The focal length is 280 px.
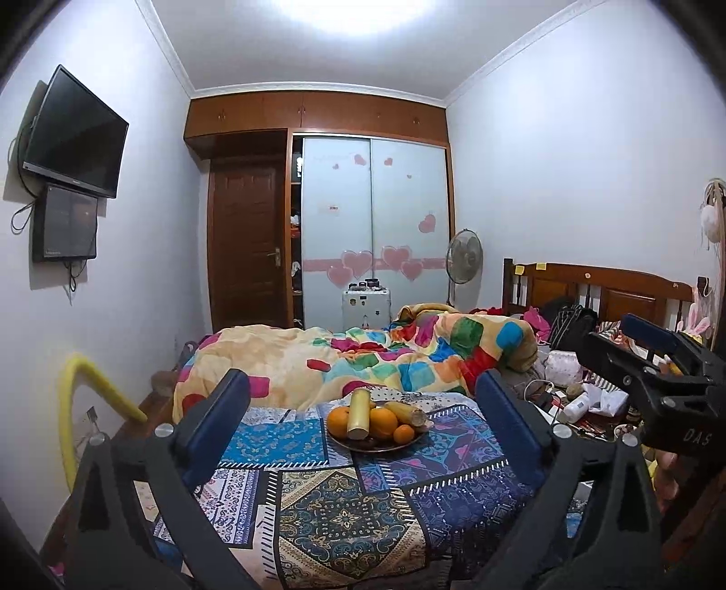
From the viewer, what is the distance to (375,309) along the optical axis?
2.069 m

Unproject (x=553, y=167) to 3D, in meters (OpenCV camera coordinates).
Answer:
(1.160, -0.767, 1.291)

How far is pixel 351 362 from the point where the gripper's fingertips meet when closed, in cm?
89.1

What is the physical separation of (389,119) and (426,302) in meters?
1.784

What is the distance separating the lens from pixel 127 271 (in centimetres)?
122.5

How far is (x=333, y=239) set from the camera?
2344 mm

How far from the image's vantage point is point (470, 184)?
222.2 centimetres

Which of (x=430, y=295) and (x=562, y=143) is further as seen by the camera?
(x=430, y=295)

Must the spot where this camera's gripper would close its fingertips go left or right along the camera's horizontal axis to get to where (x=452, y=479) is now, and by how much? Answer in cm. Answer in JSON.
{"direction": "right", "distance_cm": 13.5}

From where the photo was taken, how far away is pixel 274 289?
280.7cm

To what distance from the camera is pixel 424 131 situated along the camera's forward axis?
2370 millimetres

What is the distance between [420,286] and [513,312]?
0.944 meters

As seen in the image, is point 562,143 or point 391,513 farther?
point 562,143

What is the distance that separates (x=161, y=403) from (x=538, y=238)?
268.0cm

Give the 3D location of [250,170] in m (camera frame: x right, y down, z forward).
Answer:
(-1.213, -1.309, 2.618)

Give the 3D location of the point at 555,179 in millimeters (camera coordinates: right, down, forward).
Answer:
(1165, -689, 1299)

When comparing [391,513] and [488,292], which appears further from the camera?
[488,292]

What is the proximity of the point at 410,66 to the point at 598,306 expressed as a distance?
229.7cm

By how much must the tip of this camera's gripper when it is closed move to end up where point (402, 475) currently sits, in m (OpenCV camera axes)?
(0.061, 0.250, 0.234)

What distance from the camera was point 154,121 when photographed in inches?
50.19

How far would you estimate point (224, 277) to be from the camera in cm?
269.4

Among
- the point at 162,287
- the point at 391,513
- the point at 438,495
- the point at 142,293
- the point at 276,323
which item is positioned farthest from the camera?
the point at 276,323

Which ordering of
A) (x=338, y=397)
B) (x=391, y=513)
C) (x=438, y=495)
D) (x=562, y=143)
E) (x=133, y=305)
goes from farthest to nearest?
1. (x=133, y=305)
2. (x=562, y=143)
3. (x=338, y=397)
4. (x=438, y=495)
5. (x=391, y=513)

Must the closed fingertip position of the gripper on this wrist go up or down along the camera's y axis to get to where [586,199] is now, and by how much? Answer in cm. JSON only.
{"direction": "up", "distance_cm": 54.8}

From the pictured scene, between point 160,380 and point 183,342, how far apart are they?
669mm

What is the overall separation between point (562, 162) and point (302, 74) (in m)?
2.186

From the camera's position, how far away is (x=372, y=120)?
2244 mm
